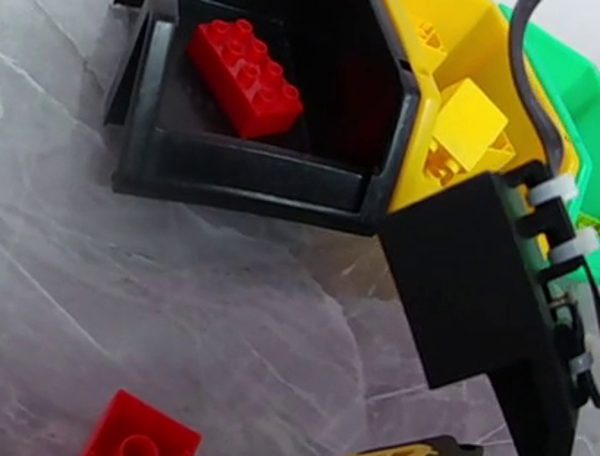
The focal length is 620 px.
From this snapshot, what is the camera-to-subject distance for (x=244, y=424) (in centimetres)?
22.8

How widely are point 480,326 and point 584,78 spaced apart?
1.304 ft

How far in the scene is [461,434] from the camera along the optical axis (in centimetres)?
28.0

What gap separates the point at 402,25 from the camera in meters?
0.289

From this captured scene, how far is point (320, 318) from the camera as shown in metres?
0.273

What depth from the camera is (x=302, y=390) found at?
0.249m

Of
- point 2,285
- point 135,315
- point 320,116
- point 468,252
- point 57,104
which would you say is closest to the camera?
point 468,252

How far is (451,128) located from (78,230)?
18.4cm

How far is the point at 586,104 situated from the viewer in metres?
0.443

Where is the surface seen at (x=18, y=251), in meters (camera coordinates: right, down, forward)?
(-0.106, 0.008, 0.217)

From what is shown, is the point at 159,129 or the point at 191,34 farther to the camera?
the point at 191,34

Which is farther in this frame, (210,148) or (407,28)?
(407,28)

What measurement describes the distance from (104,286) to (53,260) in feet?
0.074

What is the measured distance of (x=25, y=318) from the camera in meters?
0.205

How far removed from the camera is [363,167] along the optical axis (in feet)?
0.878

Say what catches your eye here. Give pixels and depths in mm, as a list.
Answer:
- containers [244, 182]: 244 mm

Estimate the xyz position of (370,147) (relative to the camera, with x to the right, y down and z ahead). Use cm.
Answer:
(3.2, -3.6, 27.5)

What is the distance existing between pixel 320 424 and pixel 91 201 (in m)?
0.131
